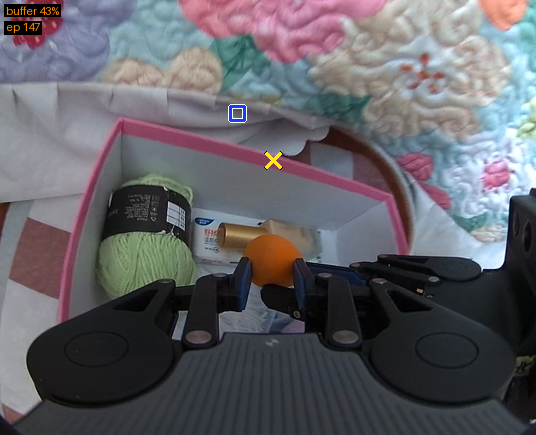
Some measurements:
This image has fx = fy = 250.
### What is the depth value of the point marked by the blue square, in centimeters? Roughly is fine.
Approximately 23 centimetres

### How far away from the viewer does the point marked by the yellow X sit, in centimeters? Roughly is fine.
Approximately 20 centimetres

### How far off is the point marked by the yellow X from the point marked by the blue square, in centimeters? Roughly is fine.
Approximately 7 centimetres

